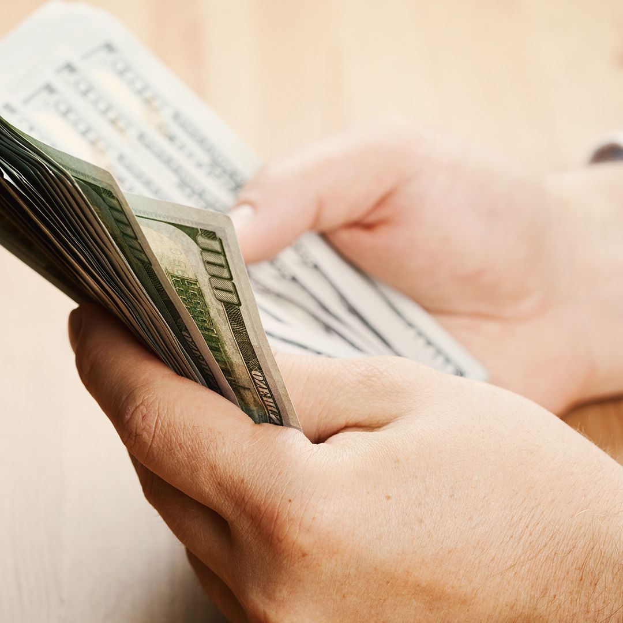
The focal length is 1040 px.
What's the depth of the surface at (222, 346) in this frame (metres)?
0.279 m
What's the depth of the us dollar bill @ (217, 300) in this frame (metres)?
0.272 m
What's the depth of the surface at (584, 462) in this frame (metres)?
0.288 m
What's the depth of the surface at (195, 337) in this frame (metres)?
0.278 m
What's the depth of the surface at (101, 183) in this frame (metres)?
0.245 m
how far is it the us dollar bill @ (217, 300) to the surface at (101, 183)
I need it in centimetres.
4.5 cm
